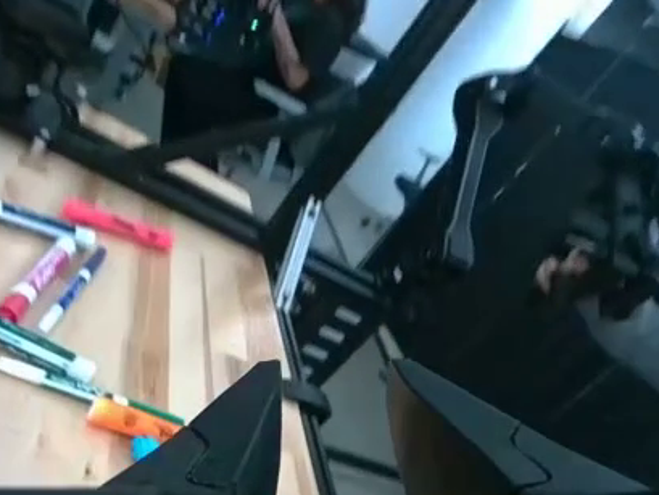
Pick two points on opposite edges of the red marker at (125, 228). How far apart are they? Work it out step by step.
Physical size ≈ 11.4 cm
Endpoints: (65, 206), (171, 245)
Apparent size = √((171 − 65)² + (245 − 206)²) = 113 px
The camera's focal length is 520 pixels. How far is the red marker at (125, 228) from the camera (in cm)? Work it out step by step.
Distance = focal length × physical size / apparent size = 520 × 11.4 / 113 = 52.5 cm
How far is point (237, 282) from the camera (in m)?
0.631
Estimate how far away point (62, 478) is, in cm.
31.9
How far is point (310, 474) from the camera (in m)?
0.457
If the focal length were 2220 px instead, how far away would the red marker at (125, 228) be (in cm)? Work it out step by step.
Distance = focal length × physical size / apparent size = 2220 × 11.4 / 113 = 224.0 cm
